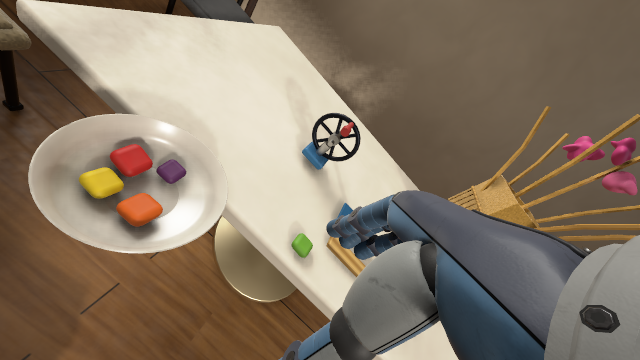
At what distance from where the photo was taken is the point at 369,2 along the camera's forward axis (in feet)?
6.214

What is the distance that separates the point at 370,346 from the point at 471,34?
2.337 m

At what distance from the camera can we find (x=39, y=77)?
1.091 metres

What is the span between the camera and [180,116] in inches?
22.39

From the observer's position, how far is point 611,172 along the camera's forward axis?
0.959 meters

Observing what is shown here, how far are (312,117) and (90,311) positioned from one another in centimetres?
109.1

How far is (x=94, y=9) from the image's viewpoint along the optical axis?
561 mm

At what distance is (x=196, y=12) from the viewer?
1.336 metres

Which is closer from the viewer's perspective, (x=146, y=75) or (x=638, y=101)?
(x=146, y=75)

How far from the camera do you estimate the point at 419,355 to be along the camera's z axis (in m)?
0.701

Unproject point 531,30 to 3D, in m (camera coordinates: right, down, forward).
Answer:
(1.486, -1.050, 1.645)

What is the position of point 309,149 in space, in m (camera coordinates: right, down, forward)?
(-0.035, -0.103, 0.788)

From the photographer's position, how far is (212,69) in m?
0.736

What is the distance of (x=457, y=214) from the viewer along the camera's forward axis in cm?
7.9

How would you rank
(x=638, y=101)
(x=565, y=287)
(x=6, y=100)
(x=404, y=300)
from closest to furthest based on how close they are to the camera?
1. (x=565, y=287)
2. (x=404, y=300)
3. (x=6, y=100)
4. (x=638, y=101)

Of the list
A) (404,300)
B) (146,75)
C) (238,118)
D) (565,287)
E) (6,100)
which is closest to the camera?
(565,287)

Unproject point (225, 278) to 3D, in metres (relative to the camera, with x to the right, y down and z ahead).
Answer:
(-0.470, 0.490, 1.164)

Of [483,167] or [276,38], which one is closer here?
[276,38]

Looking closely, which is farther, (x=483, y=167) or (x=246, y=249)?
(x=483, y=167)

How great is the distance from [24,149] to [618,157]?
232.0cm

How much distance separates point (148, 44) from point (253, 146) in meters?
0.371

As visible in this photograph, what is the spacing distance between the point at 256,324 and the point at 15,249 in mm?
944

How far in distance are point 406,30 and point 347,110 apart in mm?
1130
